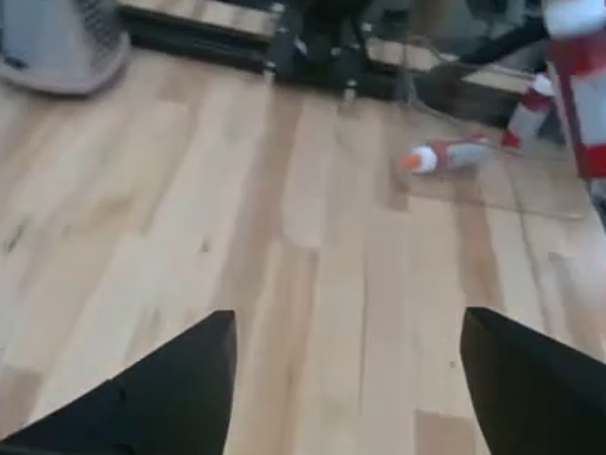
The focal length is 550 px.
How far does the camera sit from the spot at 455,113? (in cm)
74.6
The spot at 423,152 and the spot at 53,341: which of them is farther from the lens?
spot at 423,152
Estimate how far from the lens the spot at 533,29 is. (in cm)
66.6
How far away from the viewer does the spot at 114,190 sit? (in cm)
52.8
Checking: how far is the spot at 405,346 from my camera right now? (in cm)
45.5
Estimate the distance between the camera and the spot at 337,106. (in cm)
71.1
